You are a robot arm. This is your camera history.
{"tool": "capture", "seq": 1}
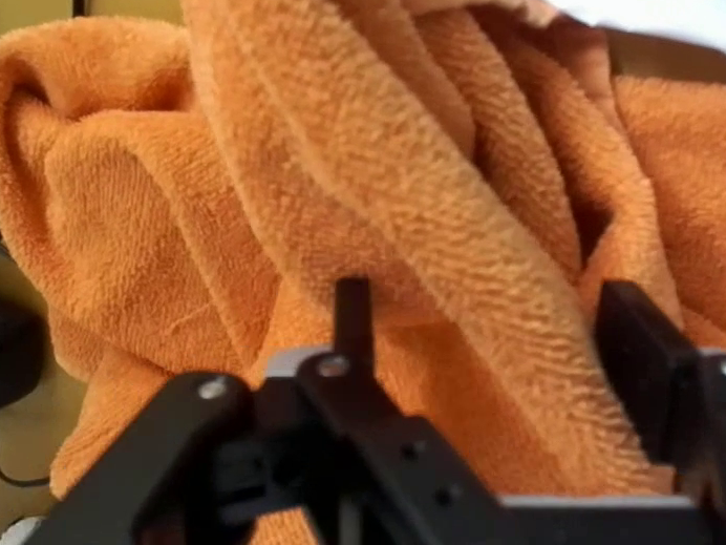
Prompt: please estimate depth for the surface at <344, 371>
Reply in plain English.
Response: Roughly 4.9in.

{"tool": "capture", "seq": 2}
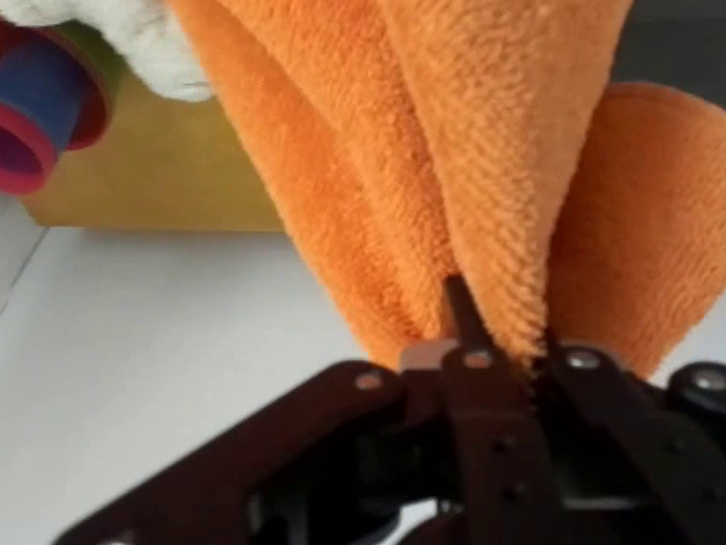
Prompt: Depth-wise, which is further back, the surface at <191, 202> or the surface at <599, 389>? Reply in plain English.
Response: The surface at <191, 202> is further away.

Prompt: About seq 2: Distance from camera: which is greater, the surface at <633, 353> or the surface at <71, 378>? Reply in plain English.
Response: The surface at <71, 378>, I'd say.

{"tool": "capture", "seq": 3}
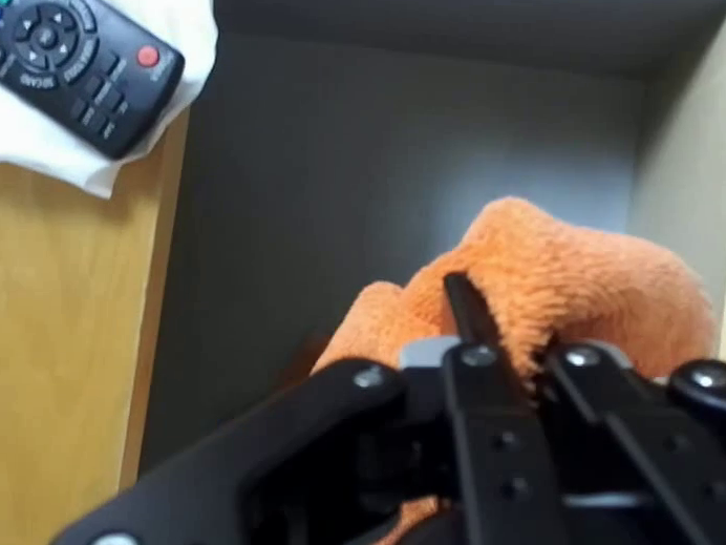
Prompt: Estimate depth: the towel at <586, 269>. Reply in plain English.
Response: Roughly 6.2in from the viewpoint.

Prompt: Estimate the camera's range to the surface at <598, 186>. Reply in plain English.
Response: Its depth is about 21.3in.

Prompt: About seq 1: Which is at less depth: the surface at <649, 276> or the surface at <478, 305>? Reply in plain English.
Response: The surface at <478, 305> is nearer.

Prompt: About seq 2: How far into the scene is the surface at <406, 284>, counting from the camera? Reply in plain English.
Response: That's 6.4in.

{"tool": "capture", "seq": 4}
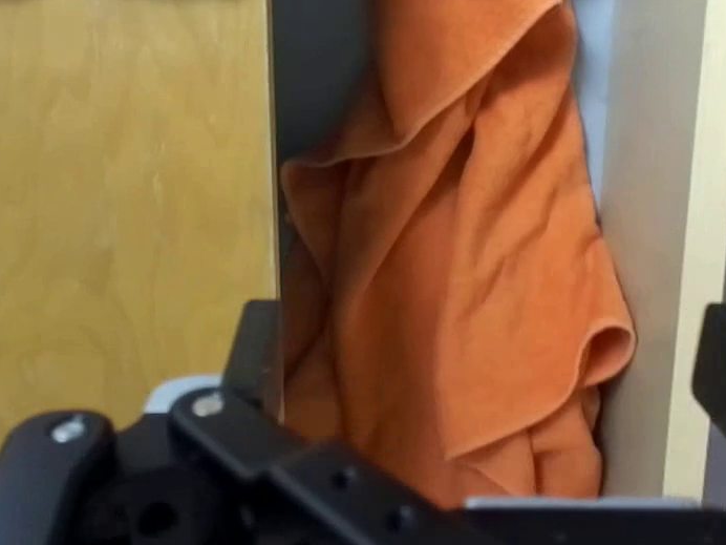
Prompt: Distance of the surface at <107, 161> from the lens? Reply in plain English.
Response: It's roughly 16.5in from the lens.

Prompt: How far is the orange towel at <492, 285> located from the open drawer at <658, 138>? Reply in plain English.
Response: Around 5.9in.

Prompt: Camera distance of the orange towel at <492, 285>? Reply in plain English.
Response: 22.2in from the camera.

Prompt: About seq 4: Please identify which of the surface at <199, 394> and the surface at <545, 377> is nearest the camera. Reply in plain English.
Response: Looks like the surface at <199, 394>.

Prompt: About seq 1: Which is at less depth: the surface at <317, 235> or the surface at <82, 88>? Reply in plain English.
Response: The surface at <317, 235> is in front.

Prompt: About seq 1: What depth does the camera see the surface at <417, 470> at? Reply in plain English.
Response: The camera is 3.7in from the surface at <417, 470>.

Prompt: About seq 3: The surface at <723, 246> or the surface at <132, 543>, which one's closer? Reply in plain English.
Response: Closer: the surface at <132, 543>

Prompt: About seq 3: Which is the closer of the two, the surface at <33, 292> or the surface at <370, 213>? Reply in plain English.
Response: the surface at <33, 292>

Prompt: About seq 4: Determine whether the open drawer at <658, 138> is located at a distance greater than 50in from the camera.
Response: no

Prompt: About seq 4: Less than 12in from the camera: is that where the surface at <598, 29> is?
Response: no

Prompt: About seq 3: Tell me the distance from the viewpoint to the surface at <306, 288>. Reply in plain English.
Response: Looks like 22.1in.

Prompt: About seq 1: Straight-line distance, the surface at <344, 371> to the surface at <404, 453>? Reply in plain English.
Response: roughly 1.2in

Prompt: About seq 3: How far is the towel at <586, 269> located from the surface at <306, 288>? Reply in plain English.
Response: It comes to 16.3in.

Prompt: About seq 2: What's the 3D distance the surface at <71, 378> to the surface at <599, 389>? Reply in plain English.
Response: Close to 26.7in.

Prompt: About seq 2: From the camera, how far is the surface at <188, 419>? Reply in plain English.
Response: Looks like 27.1in.

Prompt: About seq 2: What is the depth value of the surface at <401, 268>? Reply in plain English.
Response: It's about 6.4in away.

